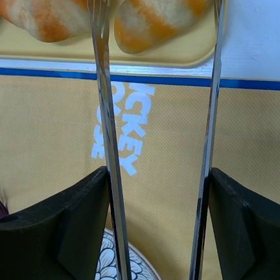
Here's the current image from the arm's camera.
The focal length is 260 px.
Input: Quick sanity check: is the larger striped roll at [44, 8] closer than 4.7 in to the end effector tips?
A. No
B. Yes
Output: A.
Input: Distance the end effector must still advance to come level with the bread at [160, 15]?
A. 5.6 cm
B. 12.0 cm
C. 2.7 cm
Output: B.
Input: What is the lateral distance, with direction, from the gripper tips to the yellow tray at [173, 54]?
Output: right 1.3 cm
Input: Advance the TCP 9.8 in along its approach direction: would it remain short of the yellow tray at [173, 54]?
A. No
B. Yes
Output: A.
